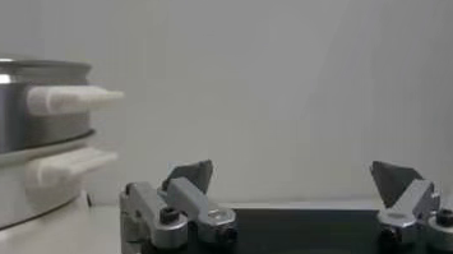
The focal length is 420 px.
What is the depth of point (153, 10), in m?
0.701
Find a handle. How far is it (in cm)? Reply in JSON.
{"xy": [60, 169], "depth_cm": 33.6}
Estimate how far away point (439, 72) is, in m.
0.701
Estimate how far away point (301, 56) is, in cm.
70.0
